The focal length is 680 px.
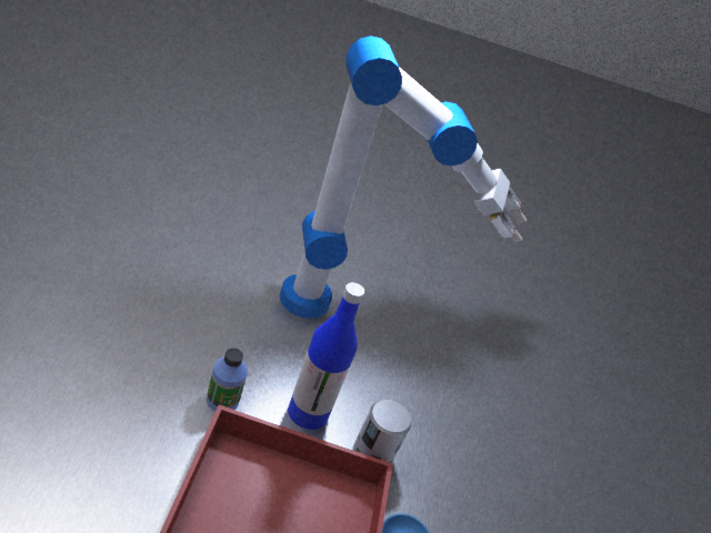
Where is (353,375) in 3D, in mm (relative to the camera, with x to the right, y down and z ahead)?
(-3, 214, 1328)

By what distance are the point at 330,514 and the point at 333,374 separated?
219mm

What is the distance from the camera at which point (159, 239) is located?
4.847 ft

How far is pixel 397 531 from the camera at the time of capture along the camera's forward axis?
1.086m

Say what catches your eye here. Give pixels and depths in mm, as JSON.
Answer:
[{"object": "can", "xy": [383, 430], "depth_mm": 1102}, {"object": "bottle", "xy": [327, 363], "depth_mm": 1097}]

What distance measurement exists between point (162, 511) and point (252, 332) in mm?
416

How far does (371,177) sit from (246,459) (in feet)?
3.431

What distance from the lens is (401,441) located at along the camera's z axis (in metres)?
1.126

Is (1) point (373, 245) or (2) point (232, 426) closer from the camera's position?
(2) point (232, 426)

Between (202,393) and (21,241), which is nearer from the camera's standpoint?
(202,393)

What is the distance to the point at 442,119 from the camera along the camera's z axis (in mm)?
1198

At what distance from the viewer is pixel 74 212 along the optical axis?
146.5 centimetres

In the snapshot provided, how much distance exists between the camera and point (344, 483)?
3.702 ft

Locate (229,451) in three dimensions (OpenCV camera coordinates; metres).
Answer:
(-0.206, 0.303, 1.113)

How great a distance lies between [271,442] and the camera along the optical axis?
3.705ft

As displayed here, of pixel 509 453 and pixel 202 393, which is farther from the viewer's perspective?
pixel 509 453

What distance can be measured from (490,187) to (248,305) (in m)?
0.541

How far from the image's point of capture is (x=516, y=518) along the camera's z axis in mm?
1178
